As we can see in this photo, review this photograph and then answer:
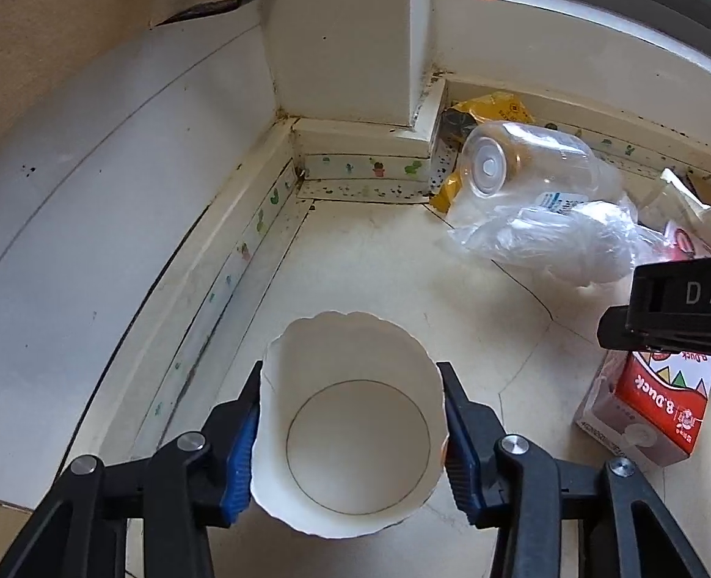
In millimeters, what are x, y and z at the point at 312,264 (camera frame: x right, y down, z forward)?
(-24, -13, 206)

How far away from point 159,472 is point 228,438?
0.064 ft

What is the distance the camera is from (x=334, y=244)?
0.703 ft

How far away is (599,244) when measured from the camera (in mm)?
152

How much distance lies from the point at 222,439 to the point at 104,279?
0.282 feet

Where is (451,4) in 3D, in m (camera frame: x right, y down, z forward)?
(0.074, -0.212, 0.217)

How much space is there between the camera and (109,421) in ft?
0.387

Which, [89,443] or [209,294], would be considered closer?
[89,443]

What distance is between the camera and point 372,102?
0.207 metres

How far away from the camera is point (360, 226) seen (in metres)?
0.222

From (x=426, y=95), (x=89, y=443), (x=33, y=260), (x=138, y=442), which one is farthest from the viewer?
(x=426, y=95)

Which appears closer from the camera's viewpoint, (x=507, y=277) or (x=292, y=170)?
(x=507, y=277)

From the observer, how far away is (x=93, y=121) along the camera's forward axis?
0.097 m

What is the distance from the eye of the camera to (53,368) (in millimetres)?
100

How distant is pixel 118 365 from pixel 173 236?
64 millimetres

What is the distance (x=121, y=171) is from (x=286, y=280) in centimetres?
10.6

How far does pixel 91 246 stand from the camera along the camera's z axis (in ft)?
0.368

